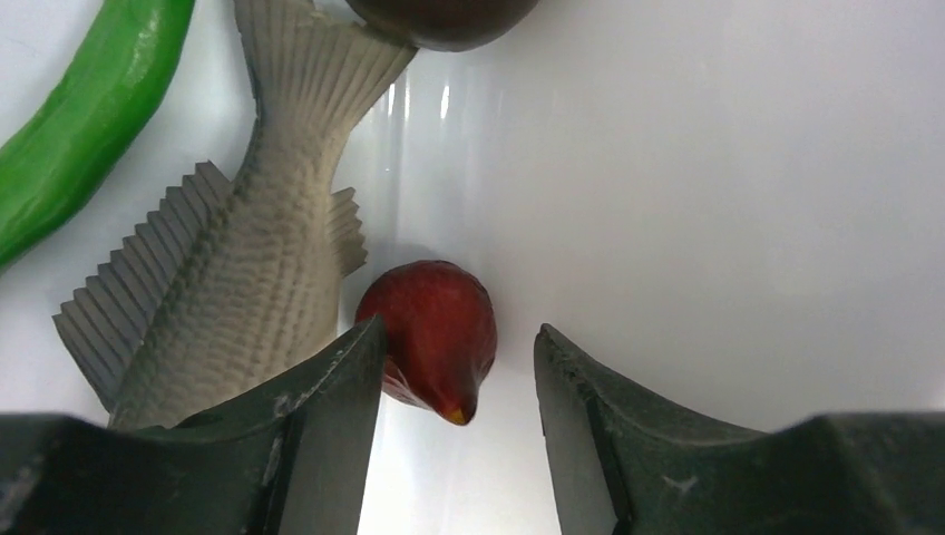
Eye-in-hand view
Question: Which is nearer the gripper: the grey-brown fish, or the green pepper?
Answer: The grey-brown fish.

